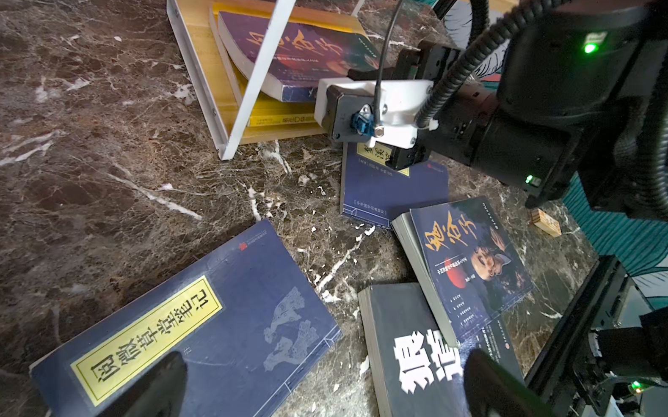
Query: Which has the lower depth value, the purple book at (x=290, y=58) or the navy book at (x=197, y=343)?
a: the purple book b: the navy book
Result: b
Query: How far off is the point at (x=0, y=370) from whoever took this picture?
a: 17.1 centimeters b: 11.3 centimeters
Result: a
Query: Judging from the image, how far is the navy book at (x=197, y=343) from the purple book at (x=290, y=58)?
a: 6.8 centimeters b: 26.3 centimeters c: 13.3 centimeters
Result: b
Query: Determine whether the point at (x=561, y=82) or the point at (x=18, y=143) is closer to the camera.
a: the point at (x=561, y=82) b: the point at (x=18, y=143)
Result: a
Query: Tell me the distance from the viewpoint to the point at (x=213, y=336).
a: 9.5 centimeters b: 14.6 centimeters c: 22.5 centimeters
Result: c
